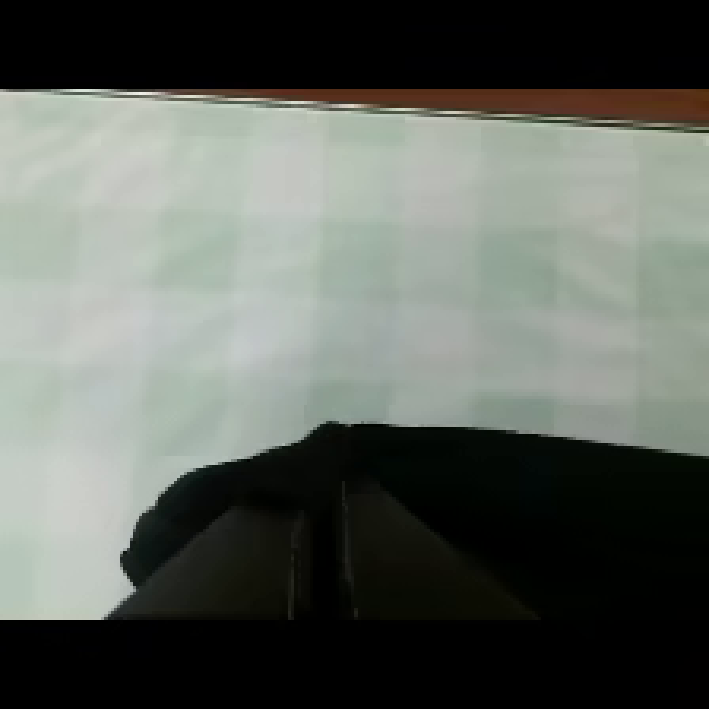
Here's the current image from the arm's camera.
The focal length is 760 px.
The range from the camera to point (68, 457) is 0.359 m.
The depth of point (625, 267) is 0.367 m.
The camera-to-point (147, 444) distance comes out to 0.359 m.
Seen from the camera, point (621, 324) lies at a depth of 0.364 m.
